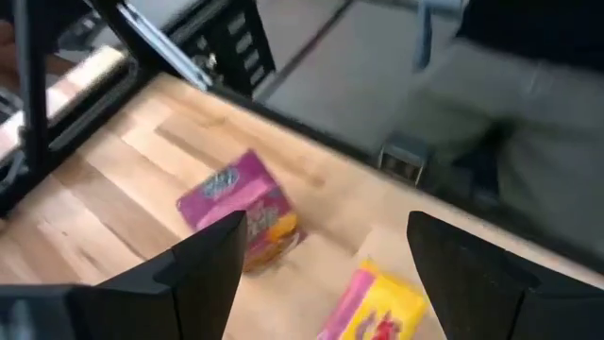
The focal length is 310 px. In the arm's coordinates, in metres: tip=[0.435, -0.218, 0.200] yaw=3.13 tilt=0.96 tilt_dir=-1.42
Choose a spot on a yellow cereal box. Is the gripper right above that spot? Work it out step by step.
Yellow cereal box: pixel (377, 307)
Going straight down, the gripper lands at: (354, 284)
Error right in the image ≈ 0.012 m
Error up in the image ≈ -0.013 m
Image right, in the arm's axes = (cos(yaw), sin(yaw)) = (cos(3.13), sin(3.13)) = (-1.000, 0.012)
Image up, in the arm's axes = (-sin(yaw), cos(yaw)) = (-0.012, -1.000)
Move = error right × image right + error up × image up = 0.012 × (-1.000, 0.012) + (-0.013) × (-0.012, -1.000) = (-0.012, 0.013) m
Target = tip + move = (0.435, -0.218) + (-0.012, 0.013) = (0.423, -0.205) m
Distance to move = √((-0.012)² + 0.013²) = 0.018 m
Lined up (within 0.02 m)? 0.018 < 0.02, so yes
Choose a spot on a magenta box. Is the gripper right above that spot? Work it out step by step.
Magenta box: pixel (250, 183)
Going straight down, the gripper lands at: (354, 284)
Error right in the image ≈ -0.068 m
Error up in the image ≈ 0.072 m
Image right, in the arm's axes = (cos(yaw), sin(yaw)) = (cos(3.13), sin(3.13)) = (-1.000, 0.012)
Image up, in the arm's axes = (-sin(yaw), cos(yaw)) = (-0.012, -1.000)
Move = error right × image right + error up × image up = -0.068 × (-1.000, 0.012) + 0.072 × (-0.012, -1.000) = (0.067, -0.073) m
Target = tip + move = (0.435, -0.218) + (0.067, -0.073) = (0.502, -0.291) m
Distance to move = √(0.067² + (-0.073)²) = 0.099 m
Lined up (within 0.02 m)? 0.099 ≥ 0.02, so no
